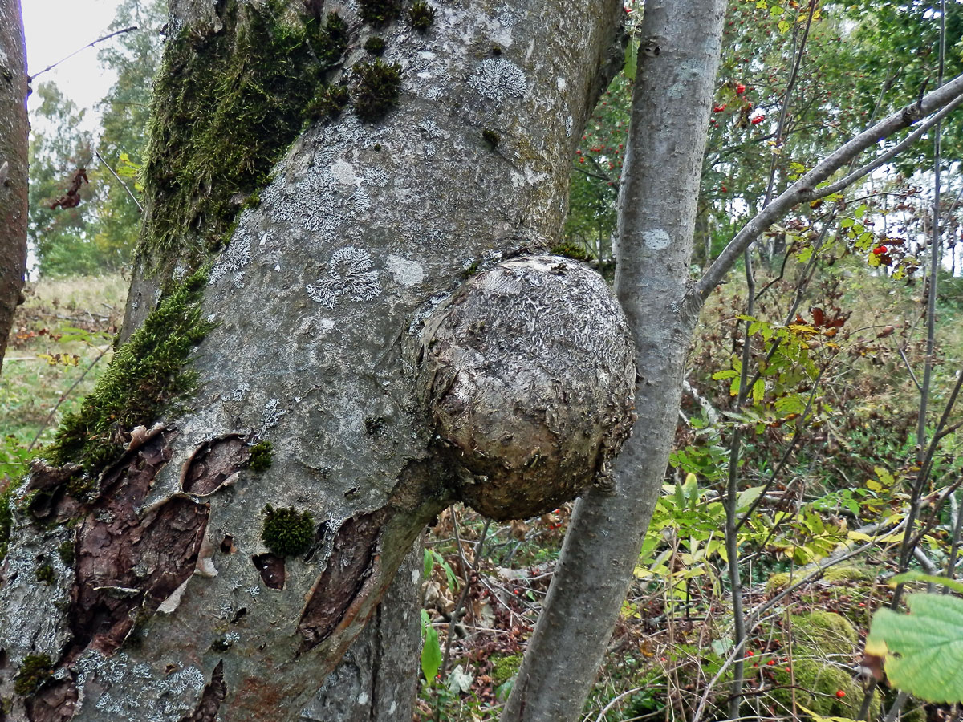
Does the white lichen patch at pixel (347, 278) stretch wider than 3 in? Write 1 for yes and 0 for no.
0
Which object lies further away from the lens, the thin twig at pixel (80, 50) or the knot on trunk? Tell me briefly.
The farther one is the thin twig.
who is bigger, the moss clump at pixel (136, 381) or the thin twig at pixel (80, 50)? Tell me briefly.
The moss clump, at its longest.
Determine whether the knot on trunk is narrower than 10 in. Write 1 for yes and 0 for no.
1
